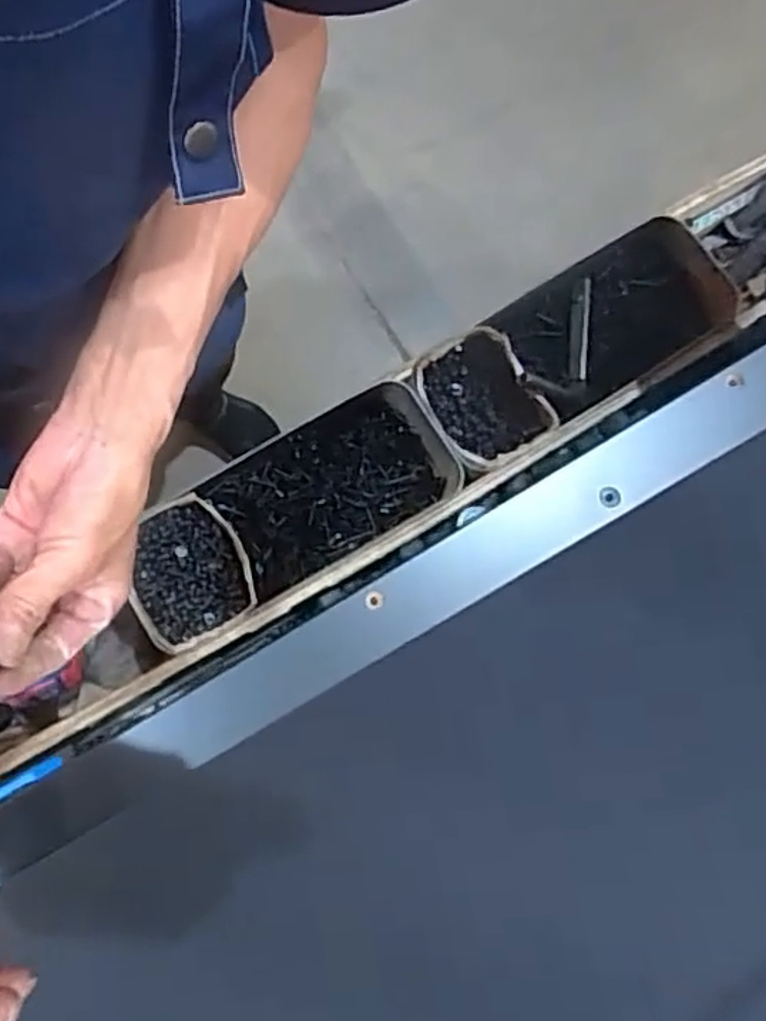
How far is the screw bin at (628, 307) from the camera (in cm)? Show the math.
Opposite edges: (523, 370), (712, 259)
Actual size ≈ 21.0 cm
Size in pixels = √((712 − 523)² + (370 − 259)²) = 219 px
Focal length ≈ 850 px
Depth = focal length × actual size / size in pixels = 850 × 21.0 / 219 = 81.5 cm
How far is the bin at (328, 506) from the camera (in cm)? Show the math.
Opposite edges: (239, 539), (432, 428)
Actual size ≈ 20.9 cm
Size in pixels = √((432 − 239)² + (539 − 428)²) = 223 px
Depth = focal length × actual size / size in pixels = 850 × 20.9 / 223 = 79.7 cm
